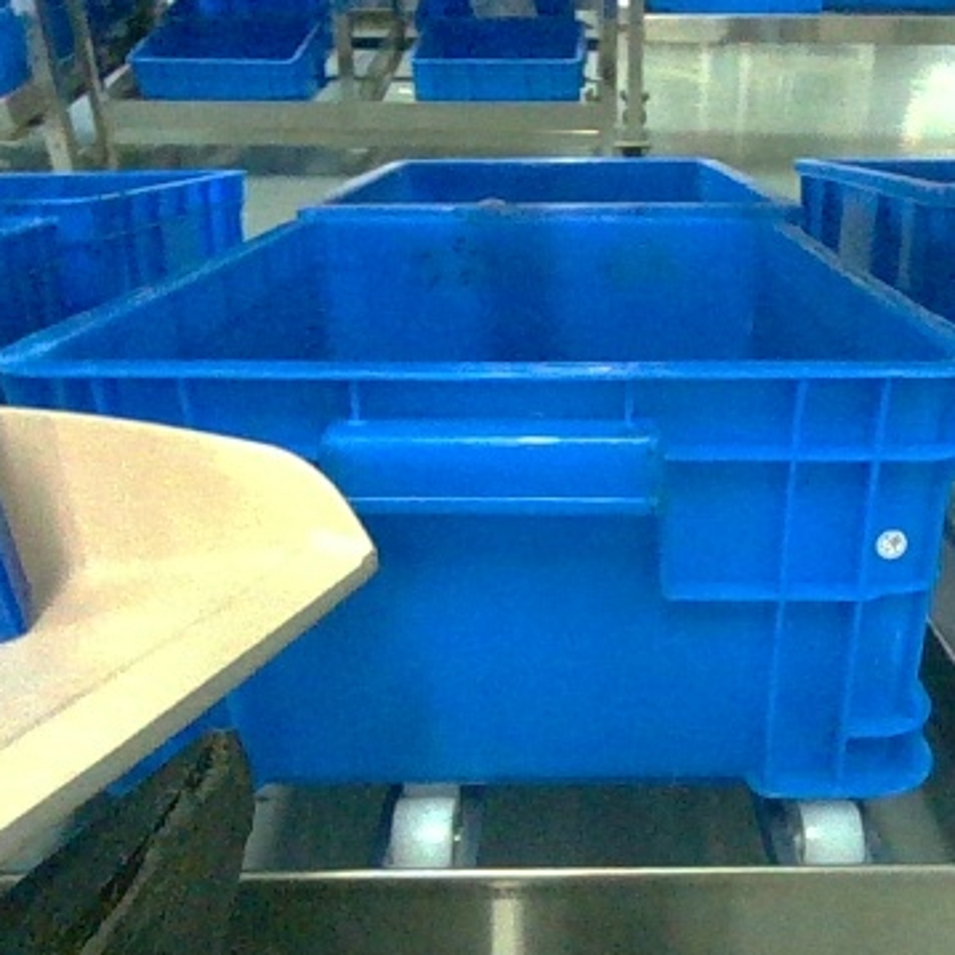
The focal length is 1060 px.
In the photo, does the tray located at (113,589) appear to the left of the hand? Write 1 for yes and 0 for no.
1
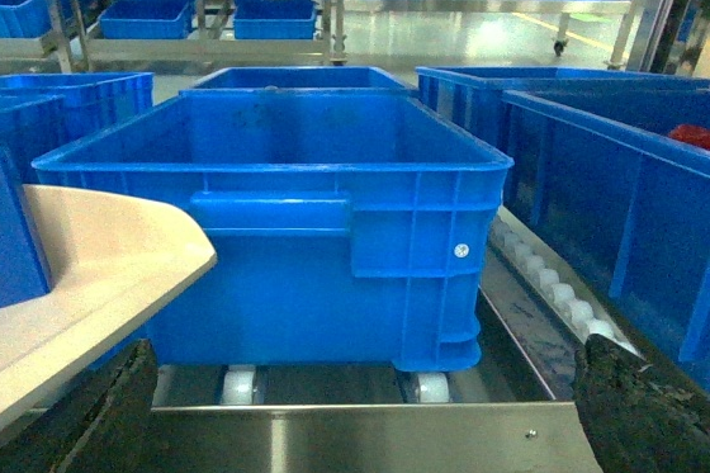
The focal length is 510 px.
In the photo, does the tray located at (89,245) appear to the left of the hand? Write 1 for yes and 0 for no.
1
